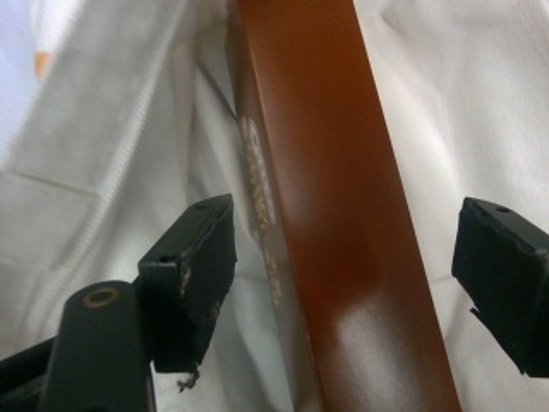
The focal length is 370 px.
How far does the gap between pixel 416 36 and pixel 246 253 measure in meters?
0.142

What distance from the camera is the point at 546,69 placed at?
0.150 meters

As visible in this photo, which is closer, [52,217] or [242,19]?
[52,217]

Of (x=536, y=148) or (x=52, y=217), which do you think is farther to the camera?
(x=536, y=148)

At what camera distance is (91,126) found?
107 millimetres

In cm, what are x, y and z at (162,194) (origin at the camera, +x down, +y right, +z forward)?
(-0.4, -4.4, 15.3)

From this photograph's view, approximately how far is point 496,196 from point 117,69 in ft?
0.568

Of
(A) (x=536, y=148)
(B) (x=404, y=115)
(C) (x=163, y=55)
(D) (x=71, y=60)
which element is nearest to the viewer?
(D) (x=71, y=60)

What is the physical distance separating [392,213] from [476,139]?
0.291 ft

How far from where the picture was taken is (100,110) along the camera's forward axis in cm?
10.8

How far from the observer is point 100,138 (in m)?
0.110

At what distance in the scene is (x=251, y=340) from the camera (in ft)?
0.575

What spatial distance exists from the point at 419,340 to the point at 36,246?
118mm

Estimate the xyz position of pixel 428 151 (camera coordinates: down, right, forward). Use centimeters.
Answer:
(-2.9, 8.2, 19.2)

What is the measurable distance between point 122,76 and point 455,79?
0.155 meters

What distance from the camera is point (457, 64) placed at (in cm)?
17.9

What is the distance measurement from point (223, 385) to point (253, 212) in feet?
0.260

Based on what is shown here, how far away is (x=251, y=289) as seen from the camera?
0.177 meters

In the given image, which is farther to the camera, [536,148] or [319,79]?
[536,148]

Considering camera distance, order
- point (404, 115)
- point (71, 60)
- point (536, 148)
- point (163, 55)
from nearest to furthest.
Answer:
point (71, 60) < point (163, 55) < point (536, 148) < point (404, 115)

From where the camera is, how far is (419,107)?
0.637 feet

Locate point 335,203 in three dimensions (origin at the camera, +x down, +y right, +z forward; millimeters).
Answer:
(-1, 21, 126)

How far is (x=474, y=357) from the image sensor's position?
0.597 feet
